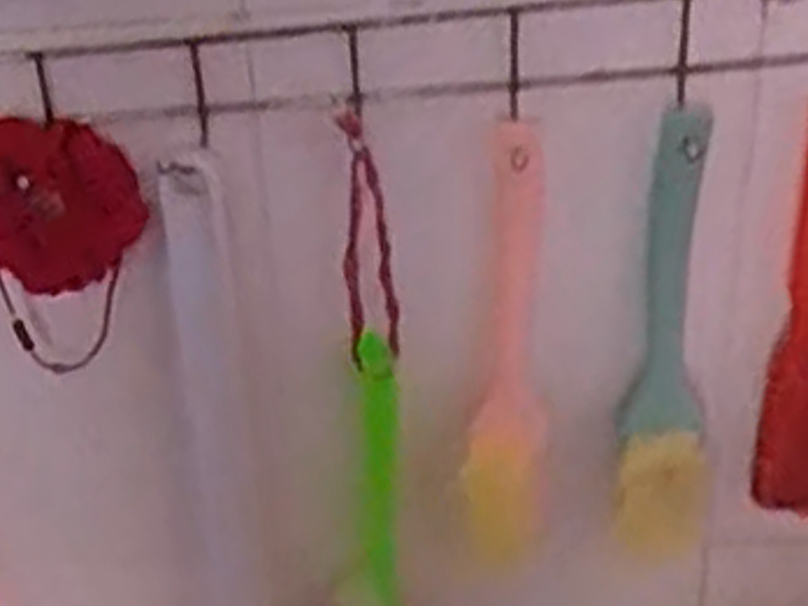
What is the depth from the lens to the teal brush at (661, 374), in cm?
59.5
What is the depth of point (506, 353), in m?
0.602
